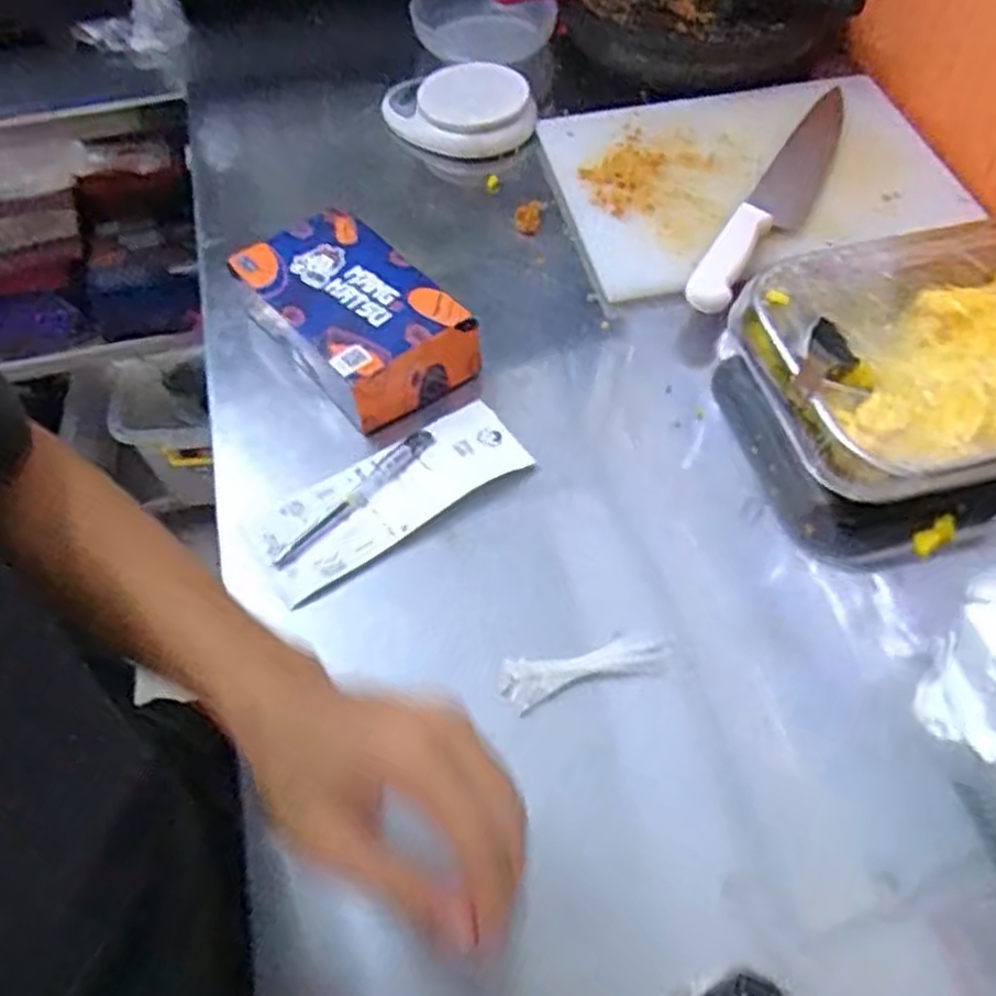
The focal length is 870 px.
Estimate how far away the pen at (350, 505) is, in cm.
62.1
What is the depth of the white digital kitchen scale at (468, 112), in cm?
86.7
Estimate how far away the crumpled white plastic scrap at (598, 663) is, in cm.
54.5
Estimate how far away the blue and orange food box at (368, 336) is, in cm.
68.4
